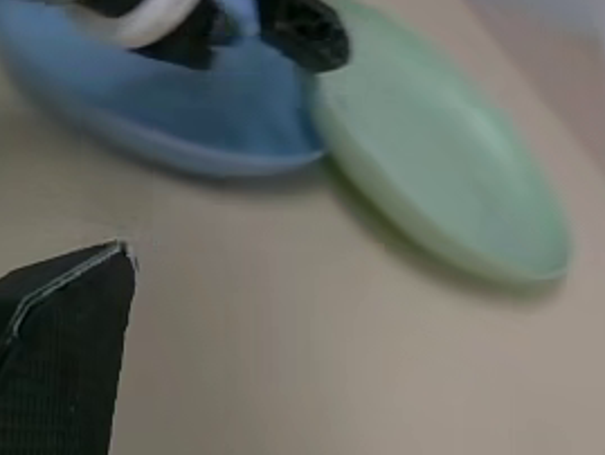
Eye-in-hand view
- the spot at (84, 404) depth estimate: 8.5 centimetres
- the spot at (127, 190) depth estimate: 34.6 centimetres
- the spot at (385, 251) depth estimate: 39.9 centimetres
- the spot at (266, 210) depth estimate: 37.9 centimetres
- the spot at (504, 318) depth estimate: 40.4 centimetres
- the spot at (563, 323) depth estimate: 42.4 centimetres
